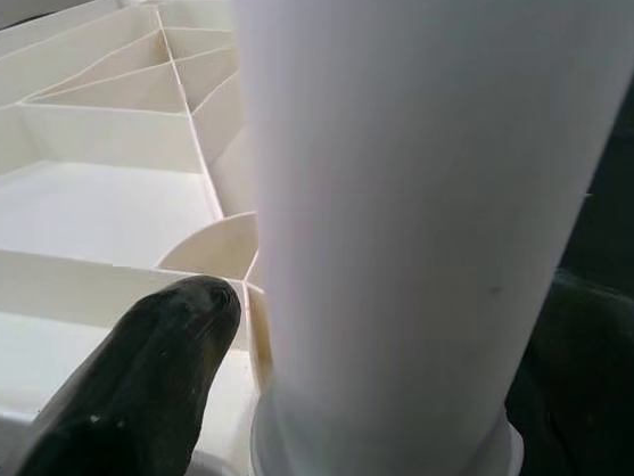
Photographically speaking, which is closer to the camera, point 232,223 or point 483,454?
point 483,454

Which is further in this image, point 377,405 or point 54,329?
point 54,329

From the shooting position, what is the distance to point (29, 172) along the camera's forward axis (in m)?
0.250

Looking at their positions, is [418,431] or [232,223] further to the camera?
[232,223]

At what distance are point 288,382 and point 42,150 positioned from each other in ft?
0.813

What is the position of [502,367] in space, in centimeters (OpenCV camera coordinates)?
(2.6, 1.8, 6.4)

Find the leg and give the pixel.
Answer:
[422,202]

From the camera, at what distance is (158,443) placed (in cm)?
6.3

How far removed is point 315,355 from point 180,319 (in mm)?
24

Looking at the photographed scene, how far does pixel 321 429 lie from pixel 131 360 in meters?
0.030

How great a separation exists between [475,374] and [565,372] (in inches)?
0.73

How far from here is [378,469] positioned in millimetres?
70

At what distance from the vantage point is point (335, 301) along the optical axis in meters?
0.059

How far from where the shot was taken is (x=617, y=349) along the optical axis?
0.212 ft

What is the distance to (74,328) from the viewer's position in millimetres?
152

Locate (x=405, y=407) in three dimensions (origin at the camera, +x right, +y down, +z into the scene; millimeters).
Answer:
(12, 24, 63)

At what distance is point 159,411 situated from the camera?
64 mm

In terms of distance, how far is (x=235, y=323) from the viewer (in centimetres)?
9.3
